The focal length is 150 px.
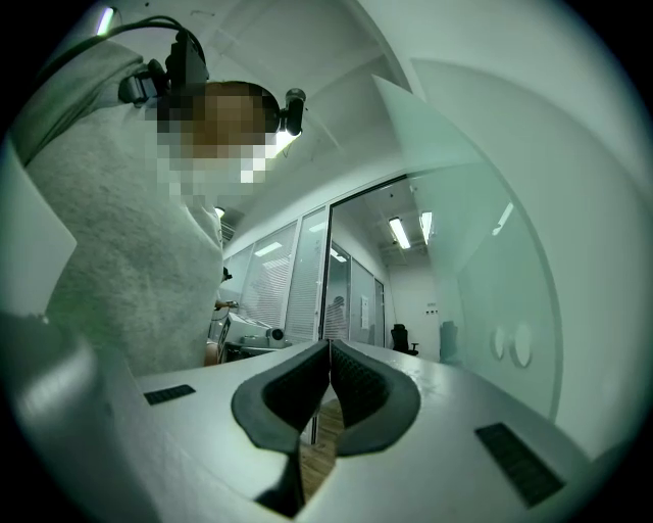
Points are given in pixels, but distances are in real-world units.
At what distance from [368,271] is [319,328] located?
8.718 ft

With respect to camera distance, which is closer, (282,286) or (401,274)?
(282,286)

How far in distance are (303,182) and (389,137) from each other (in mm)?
1402

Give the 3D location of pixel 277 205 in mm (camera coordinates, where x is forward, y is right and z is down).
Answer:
(2568, -902, -1020)

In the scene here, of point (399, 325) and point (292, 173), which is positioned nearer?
point (292, 173)

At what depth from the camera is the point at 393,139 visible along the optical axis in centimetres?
143.3

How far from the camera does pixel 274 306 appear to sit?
64.73 inches

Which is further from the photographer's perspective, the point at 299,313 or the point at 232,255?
the point at 232,255

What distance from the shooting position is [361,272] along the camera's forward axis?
3.29 metres

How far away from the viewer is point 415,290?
4045 millimetres

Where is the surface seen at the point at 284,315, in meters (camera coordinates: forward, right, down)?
(1.476, -0.439, 0.521)

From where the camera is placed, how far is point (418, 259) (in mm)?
4250

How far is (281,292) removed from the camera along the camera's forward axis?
1656mm

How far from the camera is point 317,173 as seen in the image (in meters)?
2.12

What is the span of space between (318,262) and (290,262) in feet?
1.42

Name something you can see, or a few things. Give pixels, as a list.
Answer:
- door (480, 297)

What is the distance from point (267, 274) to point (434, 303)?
416.2 centimetres

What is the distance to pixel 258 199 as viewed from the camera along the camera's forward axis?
3.36 meters
